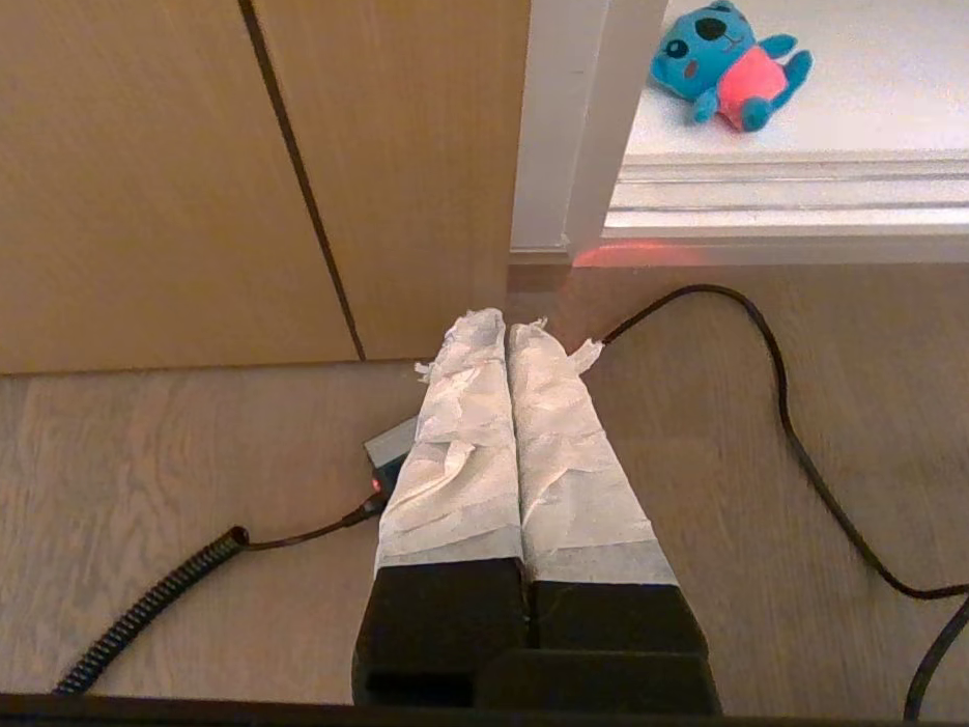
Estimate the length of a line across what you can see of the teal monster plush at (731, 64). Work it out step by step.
Real size ≈ 12.4 cm
Opposite edges: (699, 123), (751, 28)
Size in pixels = √((751 - 699)² + (123 - 28)²) = 108 px
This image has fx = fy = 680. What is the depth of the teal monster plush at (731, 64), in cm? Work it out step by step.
Depth = focal length · real size / size in pixels = 680 · 12.4 / 108 = 78.1 cm
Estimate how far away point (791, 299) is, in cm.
80.8
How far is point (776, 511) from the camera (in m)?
0.70
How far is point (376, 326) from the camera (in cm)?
70.5
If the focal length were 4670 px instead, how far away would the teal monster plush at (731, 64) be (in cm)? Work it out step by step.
Depth = focal length · real size / size in pixels = 4670 · 12.4 / 108 = 536.2 cm
